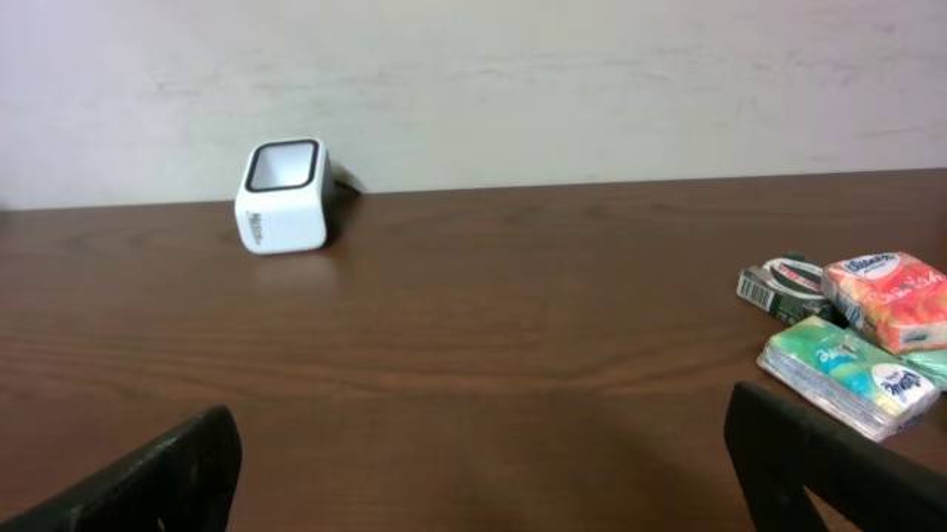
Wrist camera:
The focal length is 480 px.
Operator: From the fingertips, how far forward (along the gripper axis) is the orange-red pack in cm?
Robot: 20.3
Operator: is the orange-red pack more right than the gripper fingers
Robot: Yes
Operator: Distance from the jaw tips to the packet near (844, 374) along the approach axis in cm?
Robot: 15.2
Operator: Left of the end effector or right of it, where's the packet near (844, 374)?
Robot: right
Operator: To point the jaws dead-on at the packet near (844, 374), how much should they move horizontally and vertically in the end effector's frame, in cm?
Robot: right: 21.5; down: 10.1
